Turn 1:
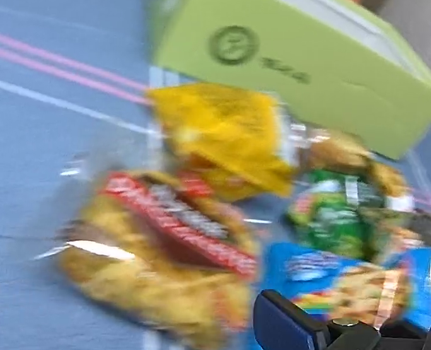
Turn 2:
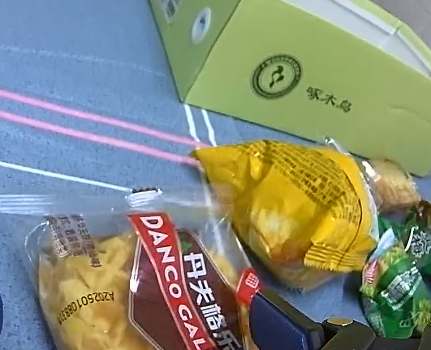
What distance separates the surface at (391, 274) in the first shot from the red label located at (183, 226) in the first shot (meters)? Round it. approximately 0.11 m
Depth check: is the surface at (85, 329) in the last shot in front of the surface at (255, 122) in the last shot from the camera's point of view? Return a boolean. true
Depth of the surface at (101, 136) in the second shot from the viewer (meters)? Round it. approximately 0.24 m
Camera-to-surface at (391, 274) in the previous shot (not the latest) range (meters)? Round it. approximately 0.22 m
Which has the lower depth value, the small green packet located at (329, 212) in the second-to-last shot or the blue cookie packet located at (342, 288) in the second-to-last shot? the blue cookie packet
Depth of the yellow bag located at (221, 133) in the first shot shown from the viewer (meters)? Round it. approximately 0.24 m
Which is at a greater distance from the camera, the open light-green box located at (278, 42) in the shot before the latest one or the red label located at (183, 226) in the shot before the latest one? the open light-green box
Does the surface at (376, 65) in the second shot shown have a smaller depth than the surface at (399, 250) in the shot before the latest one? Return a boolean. false
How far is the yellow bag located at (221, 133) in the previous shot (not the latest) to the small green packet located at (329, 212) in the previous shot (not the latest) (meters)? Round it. approximately 0.10 m
